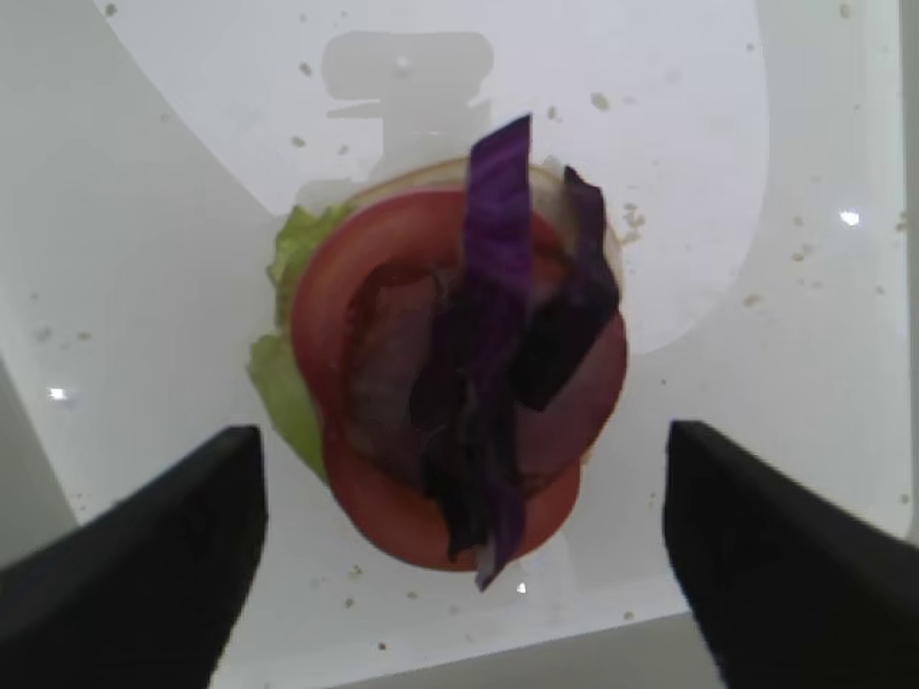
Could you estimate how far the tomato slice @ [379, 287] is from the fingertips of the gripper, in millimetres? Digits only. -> 44
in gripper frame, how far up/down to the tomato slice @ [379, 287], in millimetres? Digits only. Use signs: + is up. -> 22
